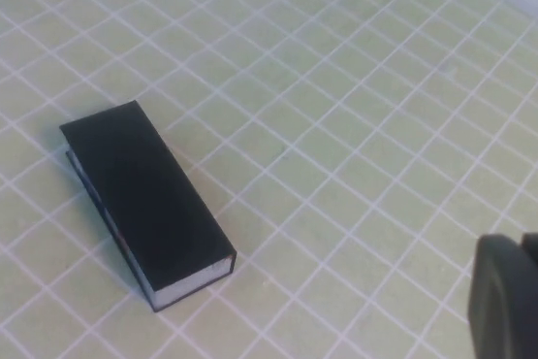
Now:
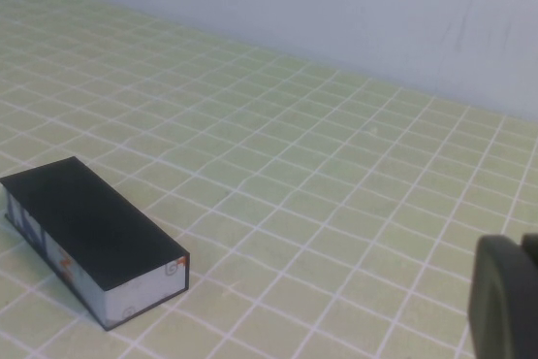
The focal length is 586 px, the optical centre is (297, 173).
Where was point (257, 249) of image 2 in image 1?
[303, 230]
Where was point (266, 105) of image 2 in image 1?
[341, 16]
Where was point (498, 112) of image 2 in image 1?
out of view
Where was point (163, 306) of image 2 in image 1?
[207, 291]
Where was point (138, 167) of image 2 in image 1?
[197, 99]
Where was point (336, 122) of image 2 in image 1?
[414, 53]
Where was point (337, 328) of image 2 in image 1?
[364, 339]
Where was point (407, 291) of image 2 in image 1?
[439, 303]
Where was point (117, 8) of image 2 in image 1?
out of view
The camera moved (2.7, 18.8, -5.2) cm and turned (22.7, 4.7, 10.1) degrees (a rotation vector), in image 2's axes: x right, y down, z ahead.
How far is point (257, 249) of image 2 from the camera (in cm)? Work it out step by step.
Same point in image 1: (303, 230)
Lens distortion: small
Without the rotation = (303, 230) rotated by (-22.7, -4.7, -10.1) degrees = (286, 489)
Disparity in y = 489 − 249 = 240 px
Pixels from centre = 489 − 173 = 316 px
Depth = (focal length × move down − pixels from centre × move ahead) / disparity = (586 × 18.8 − 316 × (-5.2)) / 240 = (11016.8 − (-1643.2)) / 240 = 12660 / 240 = 52.8 cm
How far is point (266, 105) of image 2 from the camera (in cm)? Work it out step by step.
Same point in image 1: (341, 16)
Lens distortion: small
Without the rotation = (341, 16) rotated by (-22.7, -4.7, -10.1) degrees = (285, 250)
Disparity in y = 250 − 105 = 145 px
Pixels from centre = 250 − 173 = 77 px
Depth = (focal length × move down − pixels from centre × move ahead) / disparity = (586 × 18.8 − 77 × (-5.2)) / 145 = (11016.8 − (-400.4)) / 145 = 11417.2 / 145 = 78.7 cm
